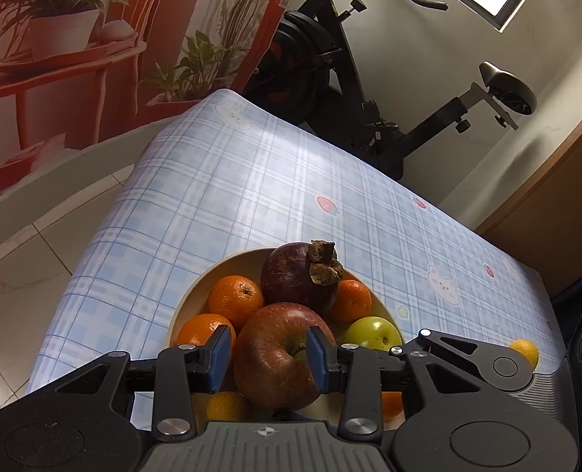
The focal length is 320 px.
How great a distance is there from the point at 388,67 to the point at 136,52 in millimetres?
971

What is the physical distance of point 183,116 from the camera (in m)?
0.36

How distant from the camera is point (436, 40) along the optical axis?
3.158 ft

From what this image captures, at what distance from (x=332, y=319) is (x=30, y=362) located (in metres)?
0.65

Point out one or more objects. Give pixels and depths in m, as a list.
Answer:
- red apple [280, 357]: 0.136 m
- bench [231, 191]: 0.296 m
- bowl [189, 301]: 0.181 m

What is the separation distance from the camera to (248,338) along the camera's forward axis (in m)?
0.14

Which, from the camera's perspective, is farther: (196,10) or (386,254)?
(196,10)

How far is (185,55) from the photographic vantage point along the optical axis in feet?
2.18

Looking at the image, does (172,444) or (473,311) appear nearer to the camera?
(172,444)

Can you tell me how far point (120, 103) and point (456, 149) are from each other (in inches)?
47.32

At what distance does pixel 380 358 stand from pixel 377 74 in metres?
1.31

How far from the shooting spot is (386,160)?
105.2 cm

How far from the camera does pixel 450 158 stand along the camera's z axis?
3.908 feet

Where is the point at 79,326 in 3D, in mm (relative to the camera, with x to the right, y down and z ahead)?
(-130, 55, 160)

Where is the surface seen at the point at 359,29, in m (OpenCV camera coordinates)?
(0.292, -0.841, 1.076)

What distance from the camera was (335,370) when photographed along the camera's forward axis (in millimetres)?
97

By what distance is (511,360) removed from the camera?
15.4cm

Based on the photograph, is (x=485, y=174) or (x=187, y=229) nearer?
(x=187, y=229)
